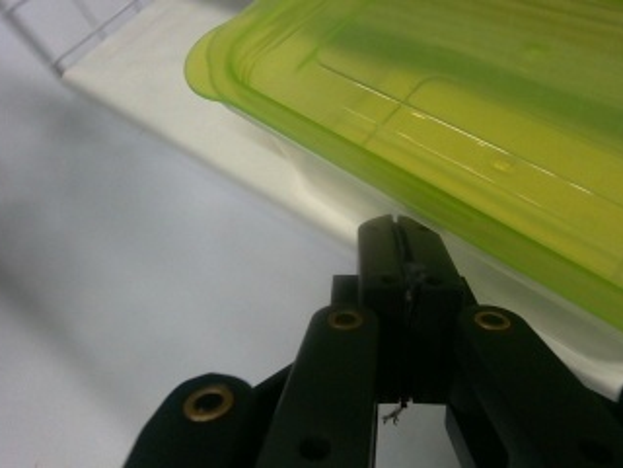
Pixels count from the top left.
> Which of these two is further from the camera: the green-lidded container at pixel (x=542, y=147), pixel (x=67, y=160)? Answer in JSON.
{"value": "pixel (x=67, y=160)"}
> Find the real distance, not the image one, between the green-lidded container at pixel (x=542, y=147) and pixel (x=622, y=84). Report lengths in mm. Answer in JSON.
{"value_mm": 43}
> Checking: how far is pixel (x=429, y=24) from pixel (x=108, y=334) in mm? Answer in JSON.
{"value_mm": 179}
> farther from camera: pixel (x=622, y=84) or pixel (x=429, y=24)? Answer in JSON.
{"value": "pixel (x=429, y=24)"}
